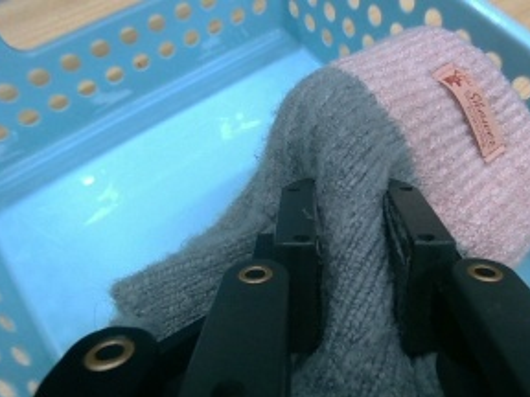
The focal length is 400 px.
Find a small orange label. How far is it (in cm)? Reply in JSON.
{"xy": [453, 78], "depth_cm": 12.7}
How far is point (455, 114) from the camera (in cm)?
12.4
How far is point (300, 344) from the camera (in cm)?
8.4
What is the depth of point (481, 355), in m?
0.061
